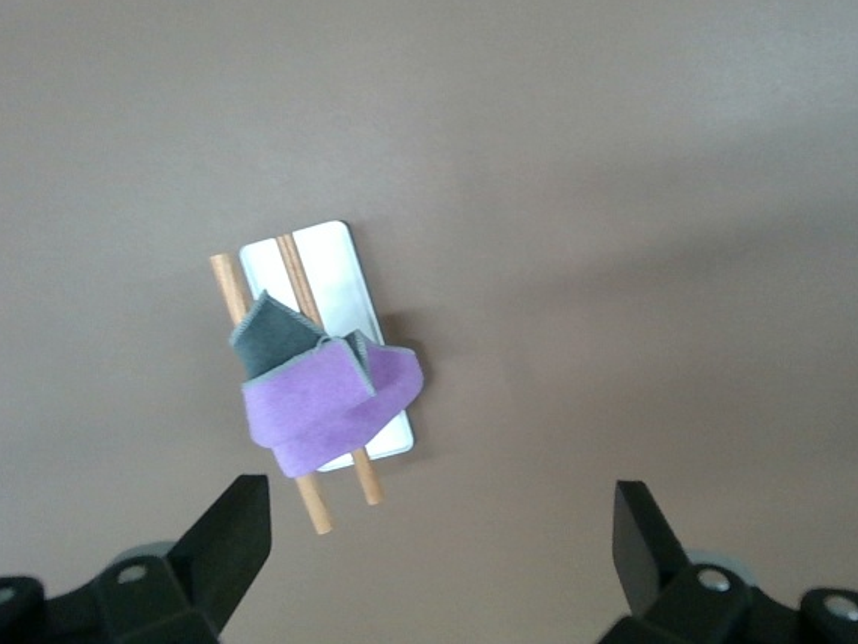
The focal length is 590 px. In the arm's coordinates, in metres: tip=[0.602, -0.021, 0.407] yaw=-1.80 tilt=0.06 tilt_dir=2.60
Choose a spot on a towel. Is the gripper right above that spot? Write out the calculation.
Towel: at (318, 403)
Going straight down, the gripper lands at: (477, 292)
Gap right in the image: about -0.119 m
Gap up in the image: about -0.065 m
Image right, in the arm's axes = (cos(yaw), sin(yaw)) = (cos(-1.80), sin(-1.80)) = (-0.227, -0.974)
Image up, in the arm's axes = (-sin(yaw), cos(yaw)) = (0.974, -0.227)
Move = gap right * image right + gap up * image up = -0.119 * (-0.227, -0.974) + (-0.065) * (0.974, -0.227) = (-0.036, 0.131) m
Goal = tip + move = (0.602, -0.021) + (-0.036, 0.131) = (0.566, 0.110) m
Distance to move = sqrt((-0.036)^2 + 0.131^2) = 0.136 m
Lined up (within 0.02 m)? 0.136 >= 0.02, so no
